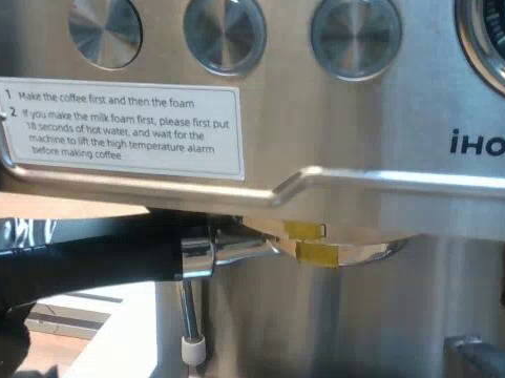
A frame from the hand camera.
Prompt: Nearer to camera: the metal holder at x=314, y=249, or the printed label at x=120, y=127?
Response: the printed label

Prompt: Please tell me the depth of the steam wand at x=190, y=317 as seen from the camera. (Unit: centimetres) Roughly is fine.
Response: about 33 cm

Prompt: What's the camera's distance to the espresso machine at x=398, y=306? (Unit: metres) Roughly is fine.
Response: about 0.31 m

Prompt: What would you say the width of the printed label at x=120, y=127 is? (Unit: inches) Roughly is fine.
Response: about 1 in

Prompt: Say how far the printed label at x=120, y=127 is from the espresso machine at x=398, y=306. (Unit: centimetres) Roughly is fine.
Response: about 18 cm

